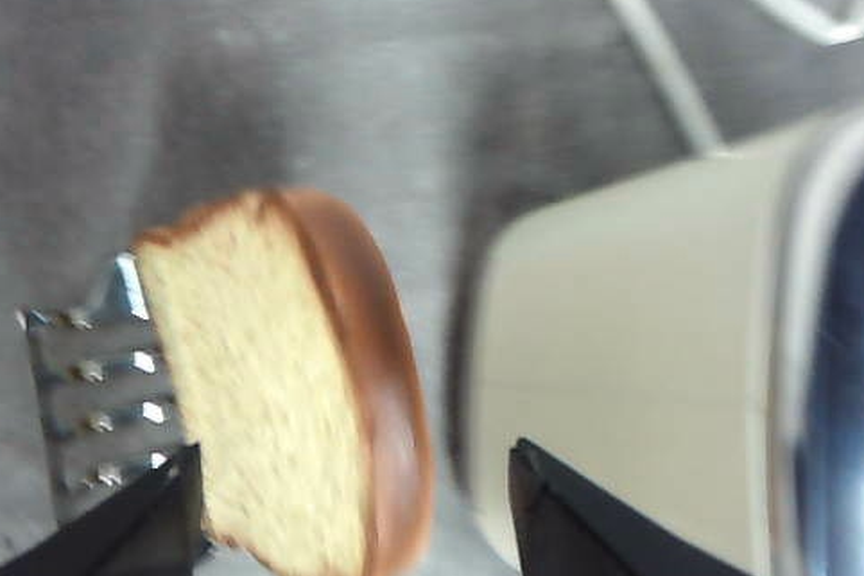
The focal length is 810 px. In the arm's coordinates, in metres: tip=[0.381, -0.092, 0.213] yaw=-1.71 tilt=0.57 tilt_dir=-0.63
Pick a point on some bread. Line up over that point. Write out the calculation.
Bread: at (291, 395)
Spot straight below the gripper: (260, 466)
Offset right in the image ≈ 0.005 m
Offset up in the image ≈ 0.018 m
Image right, in the arm's axes = (cos(yaw), sin(yaw)) = (cos(-1.71), sin(-1.71)) = (-0.139, -0.990)
Image up, in the arm's axes = (-sin(yaw), cos(yaw)) = (0.990, -0.139)
Move = offset right × image right + offset up × image up = 0.005 × (-0.139, -0.990) + 0.018 × (0.990, -0.139) = (0.017, -0.007) m
New position = tip + move = (0.381, -0.092) + (0.017, -0.007) = (0.398, -0.099) m
Length of the move = √(0.017² + (-0.007)²) = 0.018 m
Lined up already (within 0.02 m)? 0.018 < 0.02, so yes
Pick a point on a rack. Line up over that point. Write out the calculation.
Rack: at (95, 402)
Spot straight below the gripper: (260, 466)
Offset right in the image ≈ -0.042 m
Offset up in the image ≈ 0.018 m
Image right, in the arm's axes = (cos(yaw), sin(yaw)) = (cos(-1.71), sin(-1.71)) = (-0.139, -0.990)
Image up, in the arm's axes = (-sin(yaw), cos(yaw)) = (0.990, -0.139)
Move = offset right × image right + offset up × image up = -0.042 × (-0.139, -0.990) + 0.018 × (0.990, -0.139) = (0.024, 0.039) m
New position = tip + move = (0.381, -0.092) + (0.024, 0.039) = (0.405, -0.053) m
Length of the move = √(0.024² + 0.039²) = 0.046 m
Lined up already (within 0.02 m)? 0.046 ≥ 0.02, so no
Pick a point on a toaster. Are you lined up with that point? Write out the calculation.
Toaster: at (669, 395)
Spot straight below the gripper: (260, 466)
Offset right in the image ≈ 0.097 m
Offset up in the image ≈ 0.018 m
Image right, in the arm's axes = (cos(yaw), sin(yaw)) = (cos(-1.71), sin(-1.71)) = (-0.139, -0.990)
Image up, in the arm's axes = (-sin(yaw), cos(yaw)) = (0.990, -0.139)
Move = offset right × image right + offset up × image up = 0.097 × (-0.139, -0.990) + 0.018 × (0.990, -0.139) = (0.004, -0.099) m
New position = tip + move = (0.381, -0.092) + (0.004, -0.099) = (0.385, -0.191) m
Length of the move = √(0.004² + (-0.099)²) = 0.099 m
Lined up (within 0.02 m)? 0.099 ≥ 0.02, so no
